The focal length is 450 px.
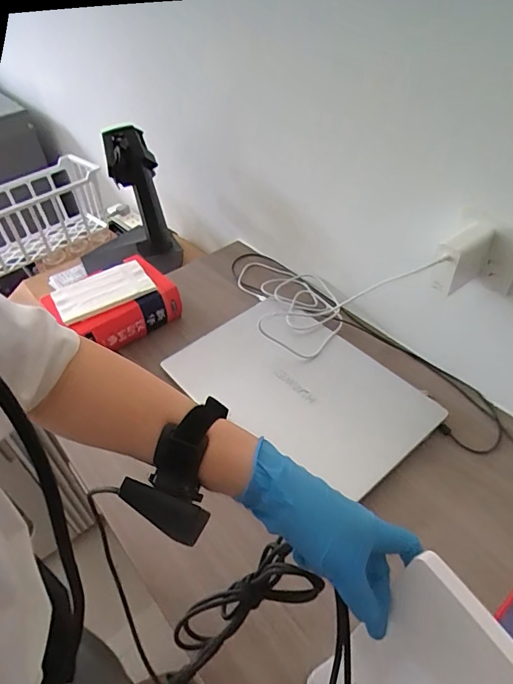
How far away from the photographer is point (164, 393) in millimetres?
356

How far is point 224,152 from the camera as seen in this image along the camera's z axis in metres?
0.842

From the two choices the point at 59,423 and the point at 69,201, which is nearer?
the point at 59,423

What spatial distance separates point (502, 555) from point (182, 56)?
0.916 meters

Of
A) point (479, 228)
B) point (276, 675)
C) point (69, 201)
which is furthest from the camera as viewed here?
point (69, 201)

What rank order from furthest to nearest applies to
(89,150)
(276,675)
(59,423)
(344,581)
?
(89,150) > (276,675) > (59,423) > (344,581)

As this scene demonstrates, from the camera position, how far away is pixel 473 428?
0.616 meters

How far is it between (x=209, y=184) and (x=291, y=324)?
1.307ft

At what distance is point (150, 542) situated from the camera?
527 millimetres

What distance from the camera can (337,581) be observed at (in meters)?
0.315

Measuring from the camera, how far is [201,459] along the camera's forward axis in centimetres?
34.1

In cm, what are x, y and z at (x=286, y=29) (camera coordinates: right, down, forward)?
(3.3, -34.2, 49.8)

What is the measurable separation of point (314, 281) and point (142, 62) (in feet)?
1.919

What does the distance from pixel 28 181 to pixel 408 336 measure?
40.16 inches

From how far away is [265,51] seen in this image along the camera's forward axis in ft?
1.905

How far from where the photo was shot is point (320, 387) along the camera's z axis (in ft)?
2.169

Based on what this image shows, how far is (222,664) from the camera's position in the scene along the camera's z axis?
449mm

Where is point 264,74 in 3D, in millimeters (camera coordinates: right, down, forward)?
(11, -357, 605)

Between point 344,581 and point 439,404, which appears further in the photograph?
point 439,404

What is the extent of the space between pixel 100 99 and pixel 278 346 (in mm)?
834

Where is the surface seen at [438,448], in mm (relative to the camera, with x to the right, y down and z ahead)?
(241, 141, 601)

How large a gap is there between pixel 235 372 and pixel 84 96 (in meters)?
0.899

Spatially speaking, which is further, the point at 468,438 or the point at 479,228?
the point at 468,438
